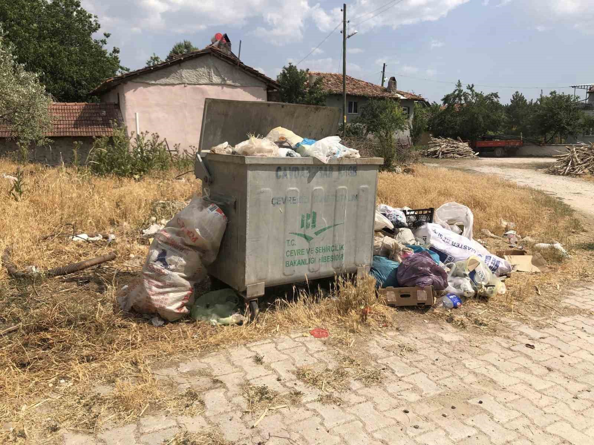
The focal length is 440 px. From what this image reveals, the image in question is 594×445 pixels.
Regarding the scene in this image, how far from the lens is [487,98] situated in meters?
37.0

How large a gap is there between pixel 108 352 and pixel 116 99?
55.6 ft

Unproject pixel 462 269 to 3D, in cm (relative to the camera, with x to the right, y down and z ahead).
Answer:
(174, 49, 464)

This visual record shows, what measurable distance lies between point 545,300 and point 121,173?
24.7ft

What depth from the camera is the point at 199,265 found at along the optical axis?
3654mm

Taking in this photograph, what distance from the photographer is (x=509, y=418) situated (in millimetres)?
2572

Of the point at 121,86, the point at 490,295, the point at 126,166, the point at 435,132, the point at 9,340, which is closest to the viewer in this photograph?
the point at 9,340

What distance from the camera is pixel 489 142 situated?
32.4 m

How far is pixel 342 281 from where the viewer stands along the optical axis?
402 centimetres

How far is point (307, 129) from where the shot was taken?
4.94m

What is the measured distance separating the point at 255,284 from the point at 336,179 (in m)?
1.16

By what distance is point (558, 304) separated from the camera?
4484 millimetres

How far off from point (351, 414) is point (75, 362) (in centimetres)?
182

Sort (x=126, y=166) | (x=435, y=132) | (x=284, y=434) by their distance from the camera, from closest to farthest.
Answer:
(x=284, y=434) → (x=126, y=166) → (x=435, y=132)

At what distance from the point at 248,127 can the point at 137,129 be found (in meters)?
13.8

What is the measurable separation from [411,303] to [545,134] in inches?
1553

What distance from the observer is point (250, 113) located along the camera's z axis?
14.5 ft

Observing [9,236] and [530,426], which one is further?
[9,236]

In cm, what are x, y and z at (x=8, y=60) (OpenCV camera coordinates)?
(-774, -435, 1178)

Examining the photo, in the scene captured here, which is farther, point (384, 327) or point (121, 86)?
point (121, 86)

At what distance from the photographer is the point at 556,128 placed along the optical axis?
3600 centimetres

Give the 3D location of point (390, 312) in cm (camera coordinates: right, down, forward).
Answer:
(85, 83, 401)
